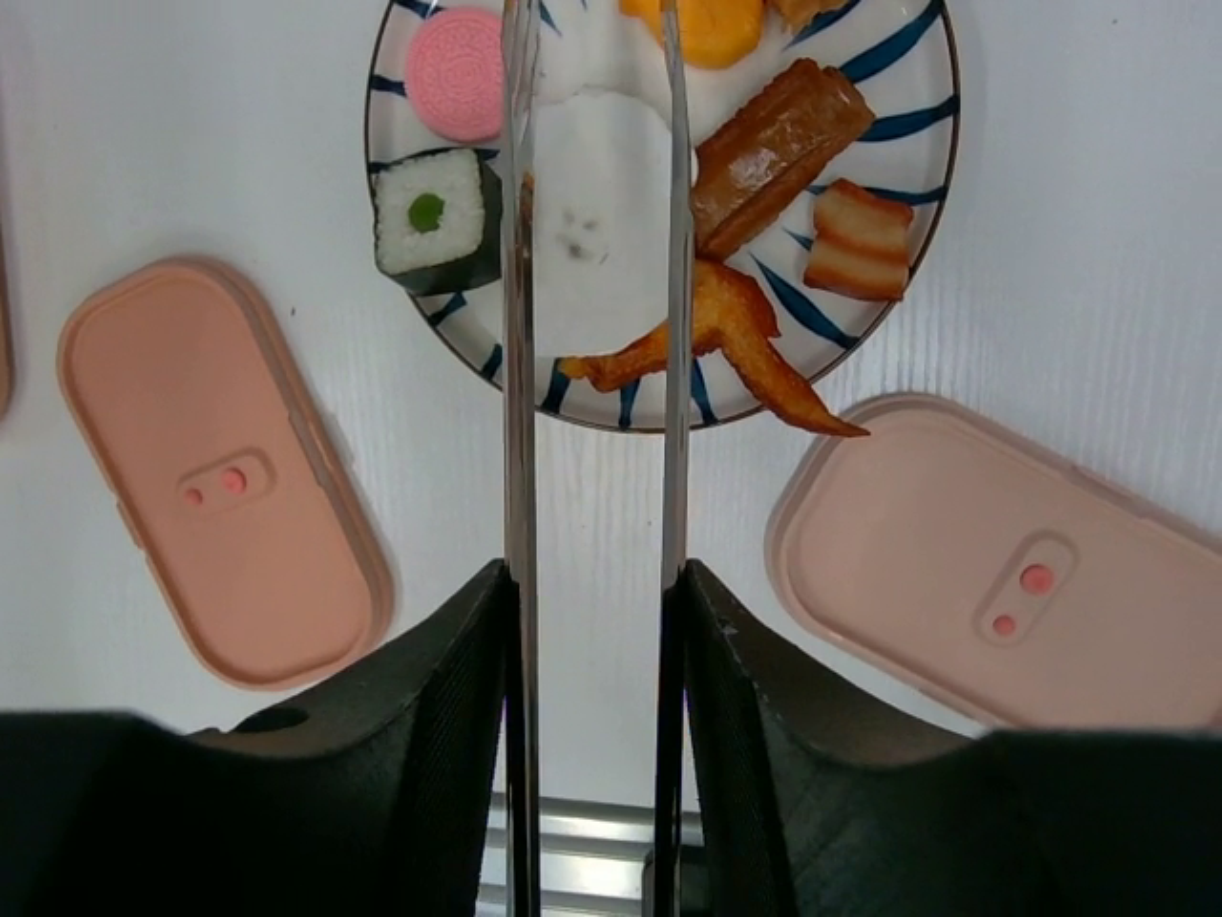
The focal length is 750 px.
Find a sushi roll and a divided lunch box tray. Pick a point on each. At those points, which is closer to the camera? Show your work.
Sushi roll: at (440, 195), depth ~ 24.8 cm
Divided lunch box tray: at (1024, 591), depth ~ 27.9 cm
Depths: 24.8 < 27.9
Closer to the camera: sushi roll
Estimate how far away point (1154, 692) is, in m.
0.281
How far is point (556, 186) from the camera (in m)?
0.256
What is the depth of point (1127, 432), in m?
0.266
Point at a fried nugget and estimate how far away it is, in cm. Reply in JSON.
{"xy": [732, 314], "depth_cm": 25.0}
